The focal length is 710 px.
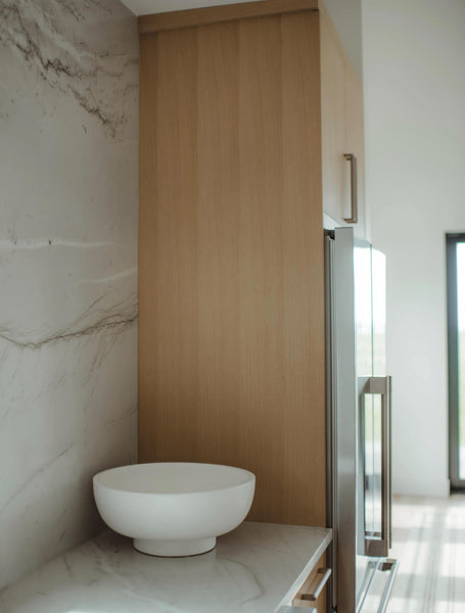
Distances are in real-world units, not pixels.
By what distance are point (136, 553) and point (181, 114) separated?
1.21m

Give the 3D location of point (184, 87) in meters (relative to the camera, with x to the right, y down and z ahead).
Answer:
(-0.14, -0.64, 2.06)

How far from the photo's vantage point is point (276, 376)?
196 cm

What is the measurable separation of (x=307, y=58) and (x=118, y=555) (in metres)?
1.39

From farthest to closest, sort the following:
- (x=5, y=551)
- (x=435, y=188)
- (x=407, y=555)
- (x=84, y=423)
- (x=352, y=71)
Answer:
(x=435, y=188) → (x=407, y=555) → (x=352, y=71) → (x=84, y=423) → (x=5, y=551)

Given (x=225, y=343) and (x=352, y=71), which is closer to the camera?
(x=225, y=343)

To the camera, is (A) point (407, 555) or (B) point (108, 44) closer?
(B) point (108, 44)

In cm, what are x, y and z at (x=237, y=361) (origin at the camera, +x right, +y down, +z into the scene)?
(1, 15, 200)

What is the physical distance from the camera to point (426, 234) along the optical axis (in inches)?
203

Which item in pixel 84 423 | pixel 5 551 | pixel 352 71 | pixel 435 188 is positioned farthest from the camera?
pixel 435 188

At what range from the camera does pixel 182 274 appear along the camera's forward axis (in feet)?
6.73

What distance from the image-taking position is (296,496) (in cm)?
193

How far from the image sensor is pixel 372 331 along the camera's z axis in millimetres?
2211

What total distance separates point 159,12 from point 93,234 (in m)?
0.72

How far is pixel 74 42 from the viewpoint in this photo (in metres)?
1.74

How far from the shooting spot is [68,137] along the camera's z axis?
1.72 m

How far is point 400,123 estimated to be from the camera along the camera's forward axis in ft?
17.0

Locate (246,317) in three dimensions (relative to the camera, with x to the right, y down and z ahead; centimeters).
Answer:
(4, 3, 199)

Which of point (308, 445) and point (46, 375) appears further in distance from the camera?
point (308, 445)

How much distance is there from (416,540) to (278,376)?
2.55 metres

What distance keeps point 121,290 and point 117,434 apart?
1.31ft

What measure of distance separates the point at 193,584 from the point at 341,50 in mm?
1660

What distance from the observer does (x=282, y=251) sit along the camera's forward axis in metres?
1.97
